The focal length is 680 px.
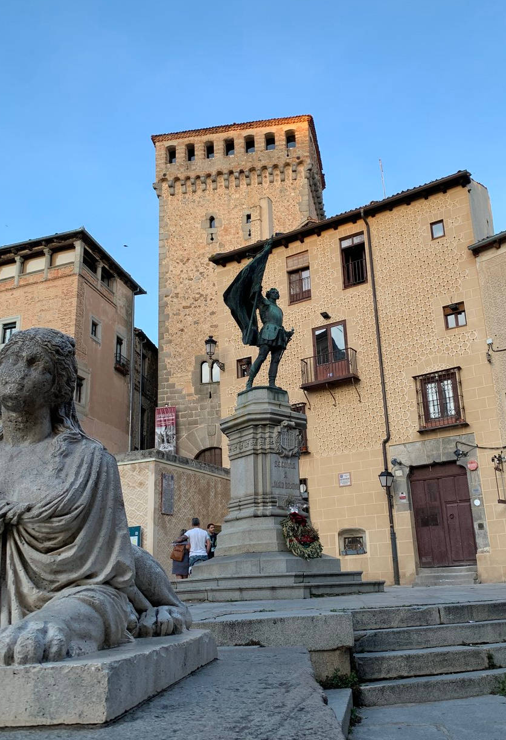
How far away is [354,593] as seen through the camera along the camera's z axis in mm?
9014

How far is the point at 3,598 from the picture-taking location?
8.50 feet

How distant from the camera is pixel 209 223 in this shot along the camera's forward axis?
32367mm

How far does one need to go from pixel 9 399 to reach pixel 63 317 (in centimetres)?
2504

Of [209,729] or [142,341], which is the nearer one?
[209,729]

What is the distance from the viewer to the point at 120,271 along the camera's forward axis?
101ft

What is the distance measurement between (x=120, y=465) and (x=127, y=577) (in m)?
17.4

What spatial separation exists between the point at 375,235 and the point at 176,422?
11.7 meters

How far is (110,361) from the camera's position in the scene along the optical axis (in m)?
29.0

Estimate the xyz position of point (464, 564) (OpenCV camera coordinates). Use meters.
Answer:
(5.67, 5.20, 18.02)

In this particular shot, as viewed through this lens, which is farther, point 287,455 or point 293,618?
point 287,455

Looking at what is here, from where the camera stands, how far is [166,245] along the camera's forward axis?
3235 centimetres

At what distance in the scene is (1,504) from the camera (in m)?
2.60

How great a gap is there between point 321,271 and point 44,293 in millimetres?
11703

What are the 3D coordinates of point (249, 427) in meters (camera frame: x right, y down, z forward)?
(-0.06, 0.89, 10.39)

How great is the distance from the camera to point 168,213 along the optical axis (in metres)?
32.8

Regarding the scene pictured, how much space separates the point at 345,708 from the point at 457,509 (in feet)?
53.5

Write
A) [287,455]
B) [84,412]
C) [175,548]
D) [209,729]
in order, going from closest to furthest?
[209,729] → [287,455] → [175,548] → [84,412]

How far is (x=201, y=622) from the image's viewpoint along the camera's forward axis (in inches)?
176

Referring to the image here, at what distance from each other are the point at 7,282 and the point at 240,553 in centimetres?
2273

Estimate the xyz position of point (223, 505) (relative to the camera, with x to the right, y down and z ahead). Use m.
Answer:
(-1.00, 4.52, 22.48)

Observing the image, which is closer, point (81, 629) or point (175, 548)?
point (81, 629)

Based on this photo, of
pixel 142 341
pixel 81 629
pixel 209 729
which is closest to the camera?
pixel 209 729
